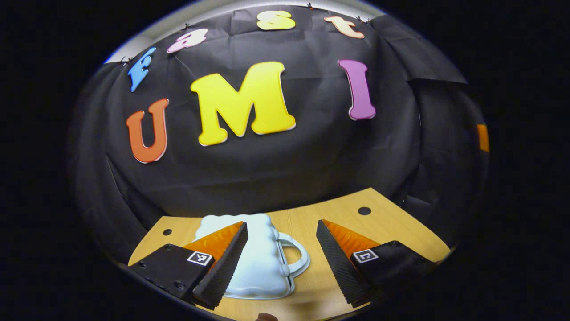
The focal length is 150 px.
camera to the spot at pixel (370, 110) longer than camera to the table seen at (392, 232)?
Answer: yes
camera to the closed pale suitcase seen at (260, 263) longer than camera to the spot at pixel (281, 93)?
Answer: no
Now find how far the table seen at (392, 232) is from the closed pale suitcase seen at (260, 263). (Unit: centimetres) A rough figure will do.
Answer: Estimated: 39 cm.
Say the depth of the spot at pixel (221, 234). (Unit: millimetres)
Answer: About 108 mm.
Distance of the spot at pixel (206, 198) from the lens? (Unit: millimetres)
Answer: Estimated at 501 mm.
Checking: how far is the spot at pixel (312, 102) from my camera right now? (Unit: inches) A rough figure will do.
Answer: Somewhere near 17 in.
